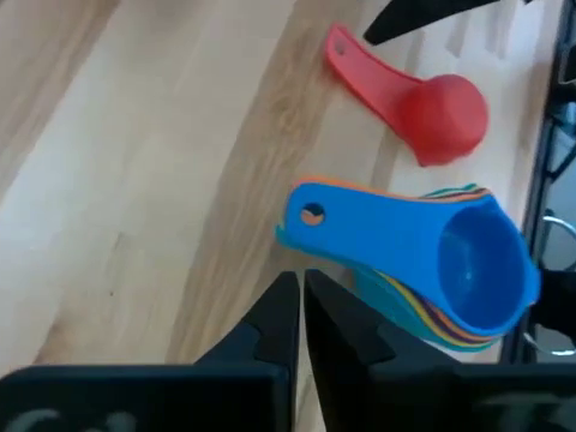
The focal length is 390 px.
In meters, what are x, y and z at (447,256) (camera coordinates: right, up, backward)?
(0.088, -0.022, -0.221)

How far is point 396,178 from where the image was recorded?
0.887 ft

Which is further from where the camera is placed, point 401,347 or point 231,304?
point 231,304

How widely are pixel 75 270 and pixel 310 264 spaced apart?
123 mm

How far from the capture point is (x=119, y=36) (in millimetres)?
190

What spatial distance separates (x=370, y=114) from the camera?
0.879 feet

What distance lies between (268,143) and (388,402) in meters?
0.186

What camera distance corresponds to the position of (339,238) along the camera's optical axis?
0.568 ft

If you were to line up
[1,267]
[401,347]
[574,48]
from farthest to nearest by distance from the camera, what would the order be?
[574,48], [1,267], [401,347]

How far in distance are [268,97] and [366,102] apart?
0.075 metres

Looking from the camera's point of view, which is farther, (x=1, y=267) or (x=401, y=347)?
(x=1, y=267)

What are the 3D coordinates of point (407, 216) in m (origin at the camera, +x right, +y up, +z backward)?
(0.054, 0.000, -0.182)

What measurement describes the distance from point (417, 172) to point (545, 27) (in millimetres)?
233

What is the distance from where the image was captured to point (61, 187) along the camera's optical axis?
16.6cm

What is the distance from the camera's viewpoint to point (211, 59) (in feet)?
0.704

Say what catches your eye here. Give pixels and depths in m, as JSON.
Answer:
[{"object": "red cup", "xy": [423, 107], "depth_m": 0.267}]

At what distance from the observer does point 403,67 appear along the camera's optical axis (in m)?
0.291

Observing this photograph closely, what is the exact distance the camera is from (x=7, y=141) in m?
0.159
